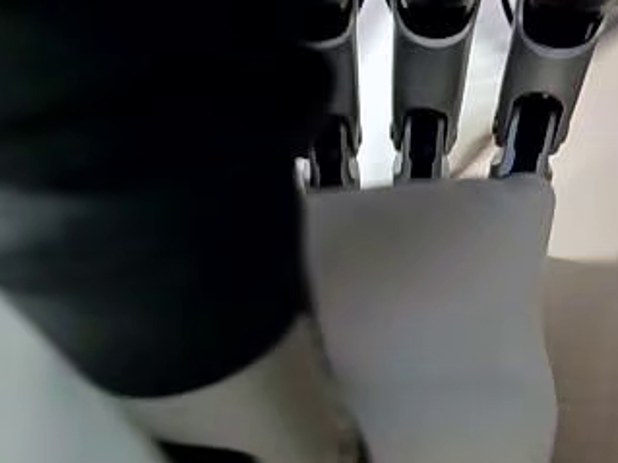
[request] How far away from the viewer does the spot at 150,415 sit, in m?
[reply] 0.079 m.
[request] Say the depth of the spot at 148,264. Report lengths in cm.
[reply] 6.4 cm.
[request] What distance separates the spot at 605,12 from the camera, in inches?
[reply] 4.4 in.
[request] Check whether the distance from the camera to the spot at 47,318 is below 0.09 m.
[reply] Yes.
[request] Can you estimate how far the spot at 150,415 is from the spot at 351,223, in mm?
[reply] 58 mm.
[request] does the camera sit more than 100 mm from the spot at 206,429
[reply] No.
